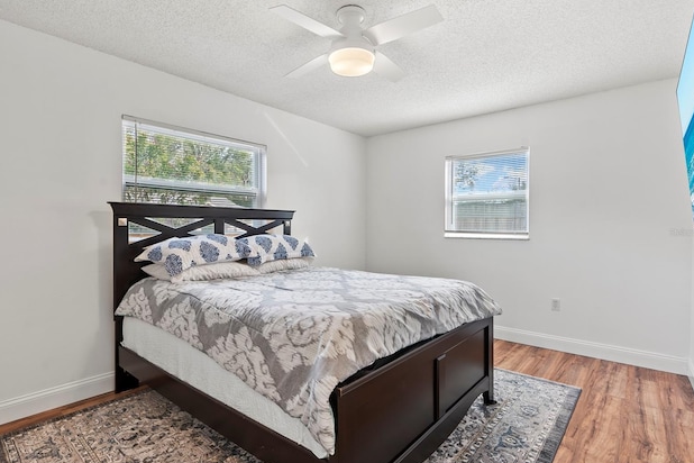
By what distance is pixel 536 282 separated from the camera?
3673mm

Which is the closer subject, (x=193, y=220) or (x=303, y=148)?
(x=193, y=220)

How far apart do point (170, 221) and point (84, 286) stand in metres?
0.75

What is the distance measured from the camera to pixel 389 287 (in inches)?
88.9

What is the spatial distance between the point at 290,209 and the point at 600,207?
301 cm

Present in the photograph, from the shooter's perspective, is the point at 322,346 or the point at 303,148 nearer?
the point at 322,346

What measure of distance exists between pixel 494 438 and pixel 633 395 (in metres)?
1.31

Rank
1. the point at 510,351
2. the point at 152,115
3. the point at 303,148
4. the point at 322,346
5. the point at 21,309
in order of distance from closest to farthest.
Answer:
the point at 322,346
the point at 21,309
the point at 152,115
the point at 510,351
the point at 303,148

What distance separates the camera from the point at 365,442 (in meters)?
1.46

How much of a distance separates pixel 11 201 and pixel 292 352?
211cm

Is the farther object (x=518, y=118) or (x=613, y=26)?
(x=518, y=118)

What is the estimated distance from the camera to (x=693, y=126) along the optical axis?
82.4 inches

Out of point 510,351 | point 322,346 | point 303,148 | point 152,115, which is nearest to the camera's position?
point 322,346

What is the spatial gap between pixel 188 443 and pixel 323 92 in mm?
2890

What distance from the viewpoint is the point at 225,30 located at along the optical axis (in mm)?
2351

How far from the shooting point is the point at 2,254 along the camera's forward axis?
7.36 ft

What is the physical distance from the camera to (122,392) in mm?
2672

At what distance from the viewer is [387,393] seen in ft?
5.18

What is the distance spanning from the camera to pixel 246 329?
1.69m

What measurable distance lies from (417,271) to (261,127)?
2.47m

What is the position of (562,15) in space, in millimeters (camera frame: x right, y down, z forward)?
(1262, -1268, 2135)

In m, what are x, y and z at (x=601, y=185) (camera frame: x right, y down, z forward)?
(2.31, -0.41, 3.30)

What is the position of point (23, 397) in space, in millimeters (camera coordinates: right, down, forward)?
(-2038, 1043, 2318)
